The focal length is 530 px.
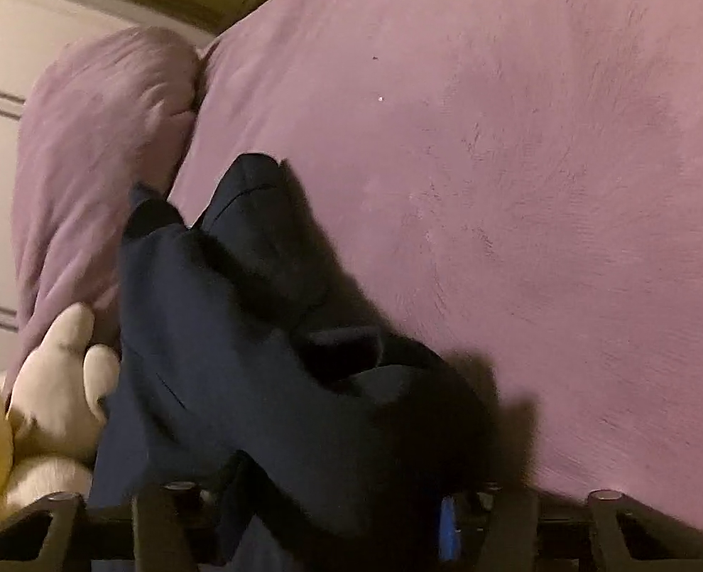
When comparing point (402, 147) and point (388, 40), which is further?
point (388, 40)

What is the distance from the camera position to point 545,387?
11.9 centimetres

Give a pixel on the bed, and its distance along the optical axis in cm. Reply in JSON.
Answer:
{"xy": [646, 175], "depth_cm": 10.9}

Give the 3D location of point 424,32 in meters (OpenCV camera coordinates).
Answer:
(0.033, -0.113, 0.215)

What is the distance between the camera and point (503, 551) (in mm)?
68

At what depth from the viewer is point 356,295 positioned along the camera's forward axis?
197 millimetres

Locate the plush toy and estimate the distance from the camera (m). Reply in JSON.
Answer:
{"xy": [42, 410], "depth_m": 0.564}

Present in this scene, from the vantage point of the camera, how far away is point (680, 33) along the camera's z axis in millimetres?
107

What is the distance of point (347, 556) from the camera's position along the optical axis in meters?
0.104

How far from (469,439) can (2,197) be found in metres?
2.080

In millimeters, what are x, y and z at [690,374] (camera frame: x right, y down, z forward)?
(67, 16, 88)

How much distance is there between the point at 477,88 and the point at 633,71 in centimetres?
6.4

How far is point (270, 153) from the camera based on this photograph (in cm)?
32.7

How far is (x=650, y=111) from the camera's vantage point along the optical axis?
0.112m

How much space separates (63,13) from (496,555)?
2119 mm

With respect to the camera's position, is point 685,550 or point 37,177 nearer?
point 685,550

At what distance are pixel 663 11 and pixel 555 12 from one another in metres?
0.043

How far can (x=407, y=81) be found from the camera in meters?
0.213

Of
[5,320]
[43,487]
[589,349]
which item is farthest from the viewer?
[5,320]
